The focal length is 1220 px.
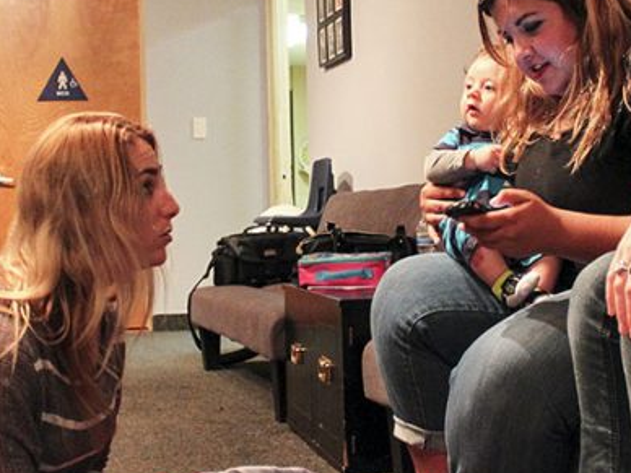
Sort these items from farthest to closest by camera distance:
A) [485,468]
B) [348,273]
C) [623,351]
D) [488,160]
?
[348,273] → [488,160] → [485,468] → [623,351]

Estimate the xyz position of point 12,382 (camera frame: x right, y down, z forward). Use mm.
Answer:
(-425, 205, 1730)

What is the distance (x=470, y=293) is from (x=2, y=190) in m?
5.46

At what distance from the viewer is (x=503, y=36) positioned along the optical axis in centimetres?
207

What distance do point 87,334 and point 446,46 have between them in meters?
2.68

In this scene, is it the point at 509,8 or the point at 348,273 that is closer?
the point at 509,8

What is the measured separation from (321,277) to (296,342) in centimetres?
35

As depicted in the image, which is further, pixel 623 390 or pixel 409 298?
pixel 409 298

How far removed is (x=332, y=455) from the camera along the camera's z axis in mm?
3173

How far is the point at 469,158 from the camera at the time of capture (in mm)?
2166

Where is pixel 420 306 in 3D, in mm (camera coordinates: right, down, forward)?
(183, 122, 2118)

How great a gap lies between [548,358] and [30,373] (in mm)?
738

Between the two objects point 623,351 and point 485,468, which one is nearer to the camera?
point 623,351

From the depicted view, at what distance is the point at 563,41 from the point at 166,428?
218 centimetres

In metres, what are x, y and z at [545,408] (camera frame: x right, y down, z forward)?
(0.32, 0.24, 1.68)

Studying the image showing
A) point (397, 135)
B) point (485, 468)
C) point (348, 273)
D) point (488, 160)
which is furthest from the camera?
point (397, 135)

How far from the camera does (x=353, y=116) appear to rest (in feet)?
18.5

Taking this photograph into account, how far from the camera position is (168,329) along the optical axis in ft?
23.7

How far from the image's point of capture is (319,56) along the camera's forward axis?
626 centimetres

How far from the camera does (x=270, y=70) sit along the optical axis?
7.29 metres

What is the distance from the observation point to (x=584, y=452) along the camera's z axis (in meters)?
1.51

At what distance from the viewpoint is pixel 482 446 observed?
1718 millimetres

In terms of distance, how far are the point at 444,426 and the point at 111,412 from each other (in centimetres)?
55
